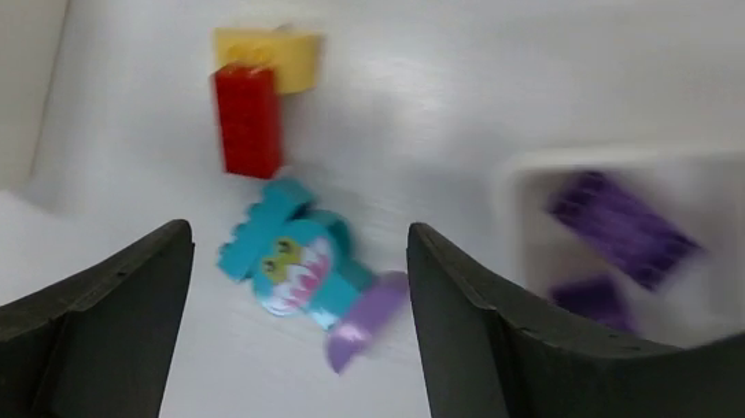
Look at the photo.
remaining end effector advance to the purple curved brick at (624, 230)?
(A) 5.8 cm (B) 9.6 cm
A
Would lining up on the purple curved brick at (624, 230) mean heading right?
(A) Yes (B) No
A
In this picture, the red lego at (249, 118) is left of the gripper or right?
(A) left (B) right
A
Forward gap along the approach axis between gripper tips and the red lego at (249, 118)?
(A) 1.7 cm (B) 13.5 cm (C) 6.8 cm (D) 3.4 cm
B
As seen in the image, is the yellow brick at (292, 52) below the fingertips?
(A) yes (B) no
B
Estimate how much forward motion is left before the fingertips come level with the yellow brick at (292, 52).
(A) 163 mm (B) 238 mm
A
